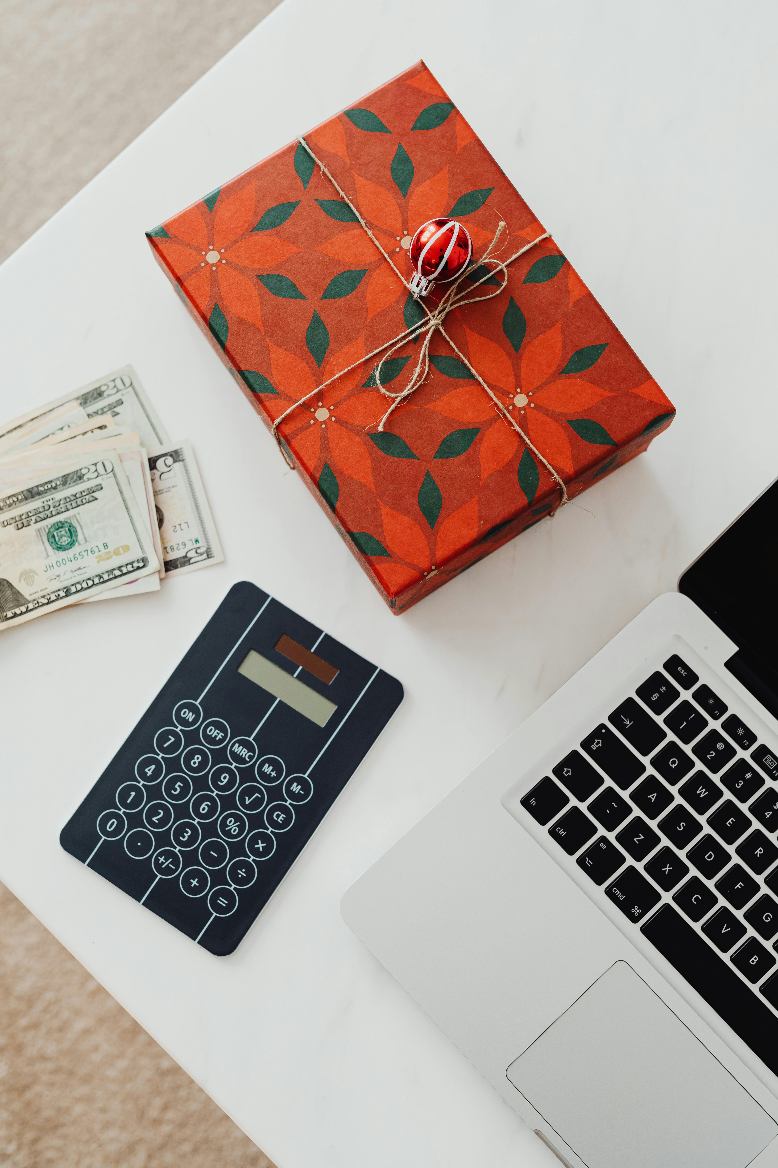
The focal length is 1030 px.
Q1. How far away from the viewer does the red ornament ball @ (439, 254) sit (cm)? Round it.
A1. 43

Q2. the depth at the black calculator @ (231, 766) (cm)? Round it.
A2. 51

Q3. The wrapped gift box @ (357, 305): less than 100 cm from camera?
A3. yes

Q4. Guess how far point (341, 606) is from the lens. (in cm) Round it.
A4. 51

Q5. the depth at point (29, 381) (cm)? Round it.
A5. 52

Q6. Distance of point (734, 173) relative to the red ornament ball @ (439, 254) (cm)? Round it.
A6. 19

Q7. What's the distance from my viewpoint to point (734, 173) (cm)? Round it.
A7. 52

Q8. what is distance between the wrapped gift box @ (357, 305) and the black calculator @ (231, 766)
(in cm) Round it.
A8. 23

